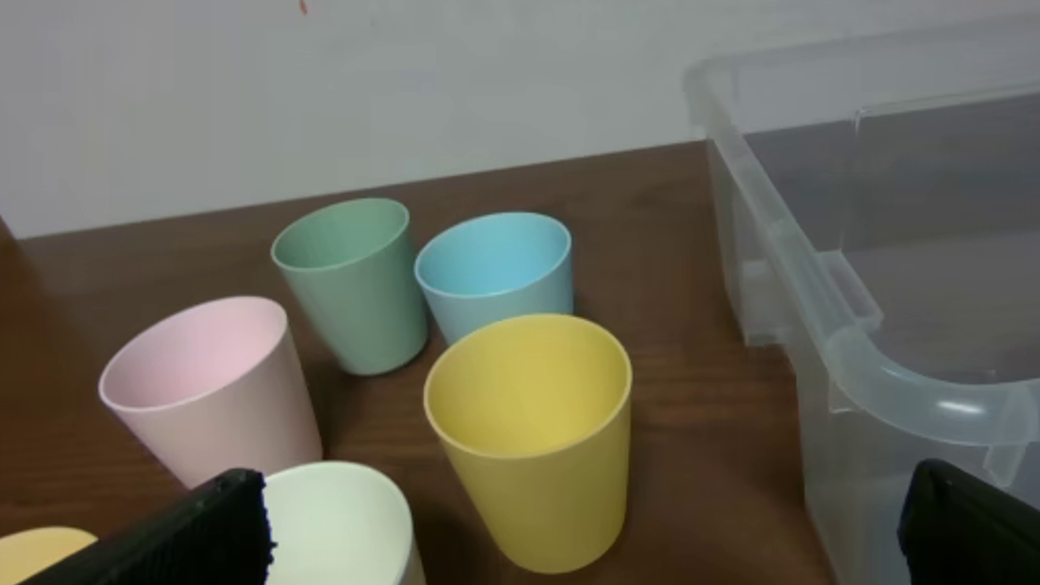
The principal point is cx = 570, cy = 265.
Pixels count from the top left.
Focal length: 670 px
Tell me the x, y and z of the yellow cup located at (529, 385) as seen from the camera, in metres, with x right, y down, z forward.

(-0.018, 0.051, 0.285)

